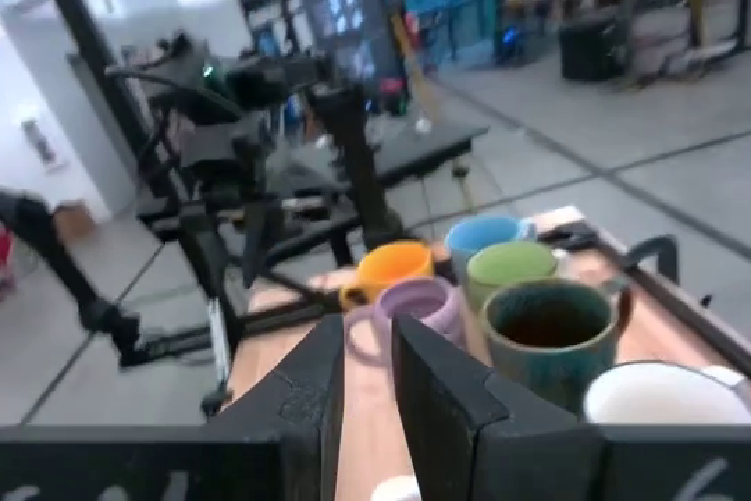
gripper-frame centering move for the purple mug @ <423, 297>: Right: 9 cm, then down: 15 cm
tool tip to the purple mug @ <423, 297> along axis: 33 cm
